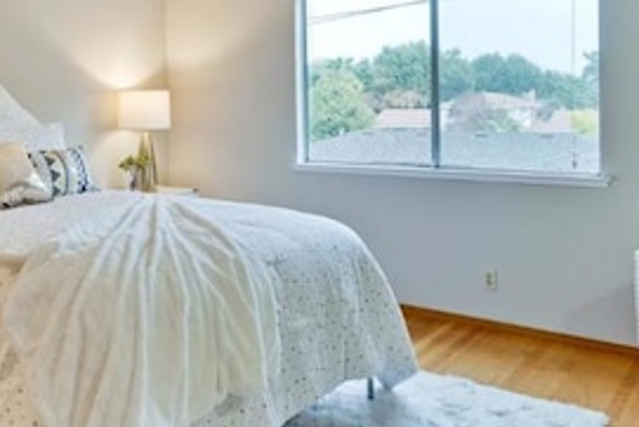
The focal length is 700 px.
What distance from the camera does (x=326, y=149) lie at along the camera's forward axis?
482 cm

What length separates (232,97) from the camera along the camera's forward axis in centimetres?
501

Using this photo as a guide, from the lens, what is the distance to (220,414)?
7.38ft

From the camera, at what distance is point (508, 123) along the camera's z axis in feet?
13.8

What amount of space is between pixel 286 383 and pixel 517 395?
1.25m

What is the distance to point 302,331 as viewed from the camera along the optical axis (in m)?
2.64

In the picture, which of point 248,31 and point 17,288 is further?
point 248,31

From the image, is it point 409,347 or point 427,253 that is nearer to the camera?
point 409,347

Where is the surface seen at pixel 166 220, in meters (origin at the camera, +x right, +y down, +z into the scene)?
(-0.56, 0.03, 2.50)

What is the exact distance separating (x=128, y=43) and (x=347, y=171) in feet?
6.11

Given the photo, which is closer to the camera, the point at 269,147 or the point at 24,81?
the point at 24,81

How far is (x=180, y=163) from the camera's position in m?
5.32

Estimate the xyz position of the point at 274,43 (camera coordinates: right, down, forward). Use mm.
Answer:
(-318, -1179, 4773)

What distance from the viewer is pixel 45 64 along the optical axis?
4292mm

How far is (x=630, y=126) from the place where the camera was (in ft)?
12.7

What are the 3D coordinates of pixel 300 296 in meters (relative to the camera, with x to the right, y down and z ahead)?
(-0.09, 0.29, 2.64)

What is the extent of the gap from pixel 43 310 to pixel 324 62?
10.4 feet

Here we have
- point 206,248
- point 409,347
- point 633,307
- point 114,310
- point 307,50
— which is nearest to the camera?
point 114,310

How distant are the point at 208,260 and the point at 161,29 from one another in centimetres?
344

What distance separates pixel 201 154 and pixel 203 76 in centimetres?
59

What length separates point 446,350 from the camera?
3958 mm

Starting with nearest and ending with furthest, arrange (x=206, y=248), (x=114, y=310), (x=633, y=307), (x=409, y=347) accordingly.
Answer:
(x=114, y=310)
(x=206, y=248)
(x=409, y=347)
(x=633, y=307)

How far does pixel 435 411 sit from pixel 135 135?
298cm
